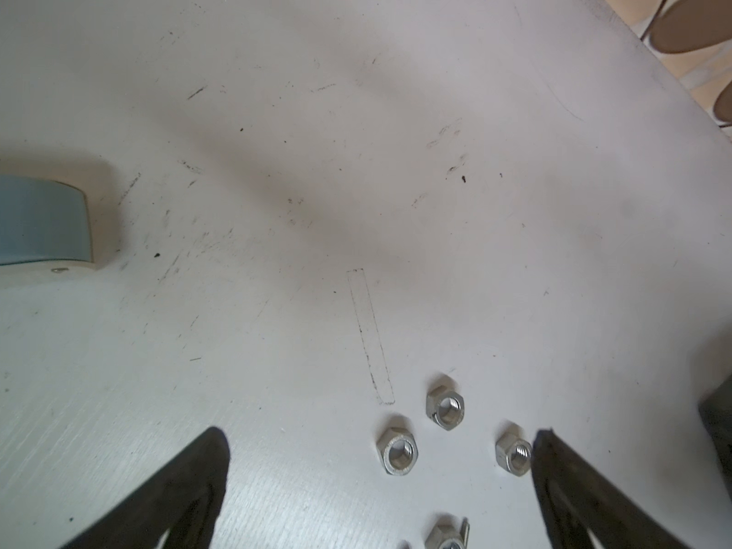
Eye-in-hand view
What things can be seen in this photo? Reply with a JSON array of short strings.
["hex nuts", "white scuffed tabletop", "light blue and cream object", "dark object at the right edge", "brown rounded shapes in the top right corner", "two dark gripper fingers"]
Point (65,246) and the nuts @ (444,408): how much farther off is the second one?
7.2 cm
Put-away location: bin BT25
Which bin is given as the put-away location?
Bin BT25
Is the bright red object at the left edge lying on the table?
The object at the left edge is on the table, but it is light blue and cream, not red.
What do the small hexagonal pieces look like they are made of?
Shiny silvery metal
